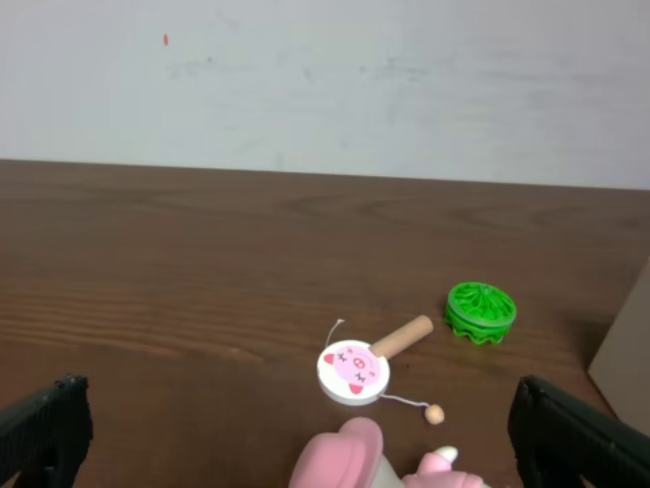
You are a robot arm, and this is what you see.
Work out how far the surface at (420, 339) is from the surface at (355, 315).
Approx. 2.2 inches.
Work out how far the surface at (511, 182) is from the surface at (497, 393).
Approx. 15.2 inches.
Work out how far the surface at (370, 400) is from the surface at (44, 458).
Approx. 9.3 inches.
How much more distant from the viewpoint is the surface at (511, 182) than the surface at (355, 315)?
Approx. 9.8 inches.
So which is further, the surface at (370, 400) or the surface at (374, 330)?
The surface at (374, 330).
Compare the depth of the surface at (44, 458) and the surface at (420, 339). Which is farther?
The surface at (420, 339).
